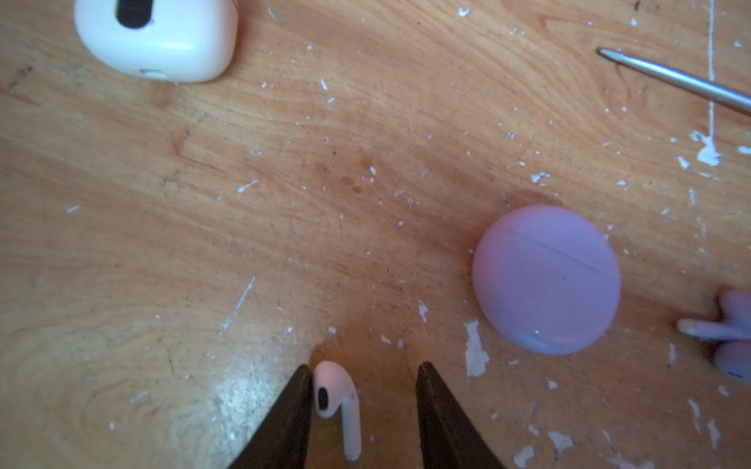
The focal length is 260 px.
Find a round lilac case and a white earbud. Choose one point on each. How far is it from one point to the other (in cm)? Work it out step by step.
Round lilac case: pixel (546, 272), depth ≈ 8.9 cm
White earbud: pixel (335, 391), depth ≈ 9.3 cm
Difference across the image ≈ 8.3 cm
Depth difference = 9.3 − 8.9 = 0.4 cm
Straight-line distance = √(difference across the image² + depth difference²) = √(8.3² + 0.4²) = 8.3 cm
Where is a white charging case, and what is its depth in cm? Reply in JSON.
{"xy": [157, 40], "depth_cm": 9.2}
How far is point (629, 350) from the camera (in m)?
0.107
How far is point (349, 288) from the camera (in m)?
0.105
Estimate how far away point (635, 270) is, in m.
0.112
